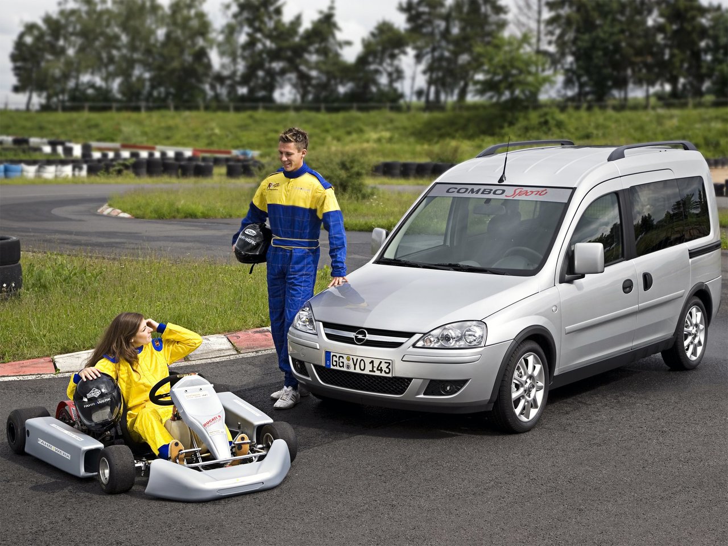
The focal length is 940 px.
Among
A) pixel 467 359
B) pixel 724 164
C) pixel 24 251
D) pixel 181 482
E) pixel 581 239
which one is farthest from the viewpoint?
pixel 724 164

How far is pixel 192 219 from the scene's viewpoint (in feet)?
72.6

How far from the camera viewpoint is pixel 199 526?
5066 millimetres

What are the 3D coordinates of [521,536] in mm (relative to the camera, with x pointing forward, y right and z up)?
(4926, 828, -1384)

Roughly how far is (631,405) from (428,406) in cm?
202

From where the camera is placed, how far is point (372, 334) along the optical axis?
6.54 metres

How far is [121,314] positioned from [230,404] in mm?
925

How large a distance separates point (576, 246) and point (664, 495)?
2.08 m

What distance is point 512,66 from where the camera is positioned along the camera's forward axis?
6228 cm

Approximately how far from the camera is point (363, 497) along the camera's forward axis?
5492mm

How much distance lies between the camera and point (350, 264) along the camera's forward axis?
48.8 ft

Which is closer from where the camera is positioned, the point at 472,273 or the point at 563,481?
the point at 563,481

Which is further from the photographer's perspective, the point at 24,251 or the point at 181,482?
the point at 24,251

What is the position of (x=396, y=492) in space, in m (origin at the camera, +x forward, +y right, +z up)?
(5.58, 0.19, -1.31)

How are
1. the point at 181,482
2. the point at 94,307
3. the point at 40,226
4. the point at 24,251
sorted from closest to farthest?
1. the point at 181,482
2. the point at 94,307
3. the point at 24,251
4. the point at 40,226

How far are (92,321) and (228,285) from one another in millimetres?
2476

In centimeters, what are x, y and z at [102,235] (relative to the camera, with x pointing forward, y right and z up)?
(1866, -522, 74)

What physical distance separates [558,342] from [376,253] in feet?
5.83

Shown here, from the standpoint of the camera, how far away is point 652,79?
3110 inches

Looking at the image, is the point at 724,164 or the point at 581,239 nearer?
the point at 581,239

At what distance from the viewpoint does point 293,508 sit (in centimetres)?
532

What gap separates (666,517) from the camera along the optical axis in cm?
520

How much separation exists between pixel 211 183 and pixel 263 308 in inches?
828
